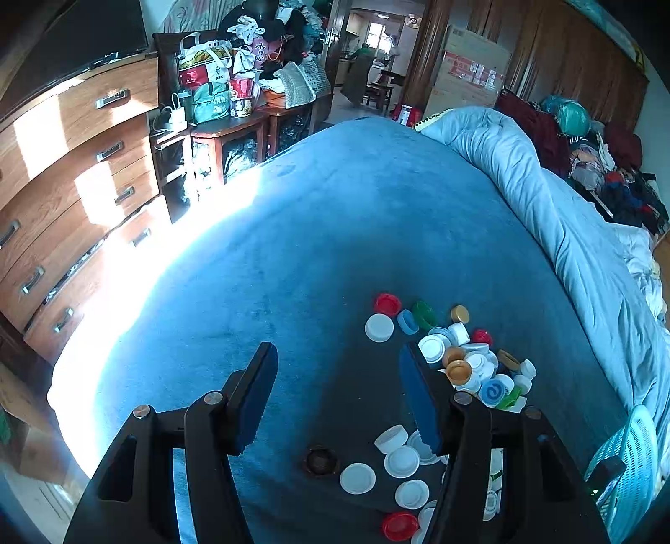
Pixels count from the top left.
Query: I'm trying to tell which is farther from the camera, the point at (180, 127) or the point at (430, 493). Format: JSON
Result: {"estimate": "point at (180, 127)"}
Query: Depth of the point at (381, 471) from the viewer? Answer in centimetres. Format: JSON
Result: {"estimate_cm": 18.5}
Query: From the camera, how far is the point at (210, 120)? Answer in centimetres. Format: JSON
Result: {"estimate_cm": 93.0}
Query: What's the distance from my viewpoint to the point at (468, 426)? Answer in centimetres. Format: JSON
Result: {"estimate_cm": 6.1}
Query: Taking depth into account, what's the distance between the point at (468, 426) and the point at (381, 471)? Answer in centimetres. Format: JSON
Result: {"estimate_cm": 17.9}
